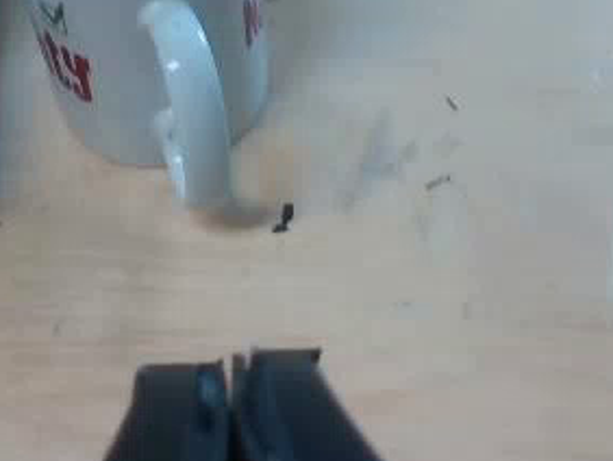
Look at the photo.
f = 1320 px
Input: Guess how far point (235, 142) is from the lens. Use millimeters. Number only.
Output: 484
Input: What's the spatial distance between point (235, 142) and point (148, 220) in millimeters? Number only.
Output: 45
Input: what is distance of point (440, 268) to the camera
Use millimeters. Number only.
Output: 450
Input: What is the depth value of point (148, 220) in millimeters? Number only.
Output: 465
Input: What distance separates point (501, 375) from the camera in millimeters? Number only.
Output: 425
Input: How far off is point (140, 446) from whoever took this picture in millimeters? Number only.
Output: 96
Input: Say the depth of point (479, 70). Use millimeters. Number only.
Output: 502
